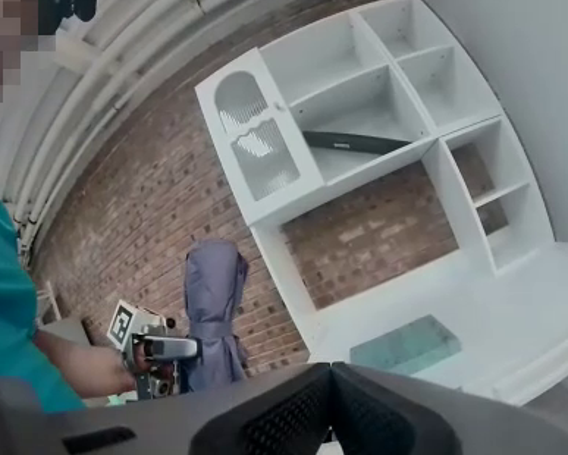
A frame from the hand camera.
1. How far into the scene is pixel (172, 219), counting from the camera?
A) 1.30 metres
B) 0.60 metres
A
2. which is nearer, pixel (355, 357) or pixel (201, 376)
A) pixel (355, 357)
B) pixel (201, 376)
B
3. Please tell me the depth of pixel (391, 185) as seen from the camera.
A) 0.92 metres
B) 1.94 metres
A
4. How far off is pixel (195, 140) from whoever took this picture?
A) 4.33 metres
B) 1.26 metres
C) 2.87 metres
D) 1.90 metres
B
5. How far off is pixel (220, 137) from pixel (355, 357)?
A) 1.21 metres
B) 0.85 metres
B
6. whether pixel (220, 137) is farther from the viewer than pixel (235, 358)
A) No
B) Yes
B
